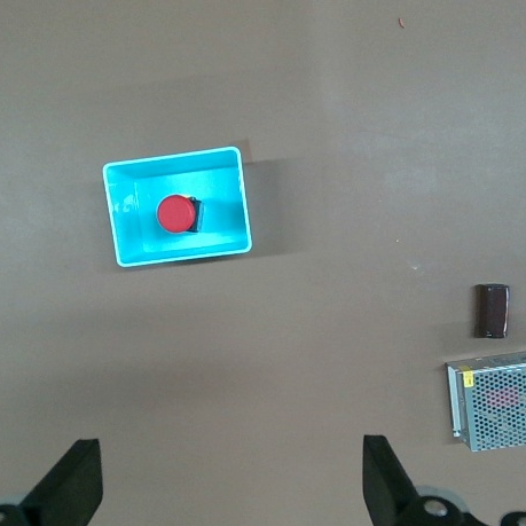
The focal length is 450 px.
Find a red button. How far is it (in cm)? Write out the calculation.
Position in the image: (175, 211)
Edge pixels: (157, 213), (195, 213)
Size in the image = 195 − 157 = 38 px
Real size ≈ 3.8 cm
Depth = focal length × real size / size in the image = 450 × 3.8 / 38 = 45.0 cm
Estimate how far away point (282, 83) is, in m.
0.51
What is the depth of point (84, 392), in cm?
55.9
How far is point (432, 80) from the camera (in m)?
0.50
